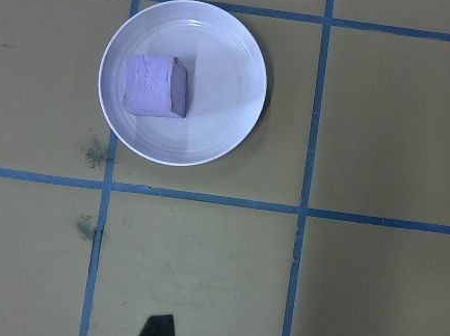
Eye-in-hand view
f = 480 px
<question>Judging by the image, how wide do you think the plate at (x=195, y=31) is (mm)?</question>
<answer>My estimate is 199 millimeters.</answer>
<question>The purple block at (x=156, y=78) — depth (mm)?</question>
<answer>531 millimeters from the camera.</answer>
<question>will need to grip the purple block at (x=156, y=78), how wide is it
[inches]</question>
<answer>Close to 2.9 inches.</answer>
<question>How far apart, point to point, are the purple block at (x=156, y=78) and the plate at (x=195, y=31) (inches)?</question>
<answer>About 3.9 inches.</answer>
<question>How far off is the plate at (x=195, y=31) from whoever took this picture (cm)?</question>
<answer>Roughly 59.5 centimeters.</answer>
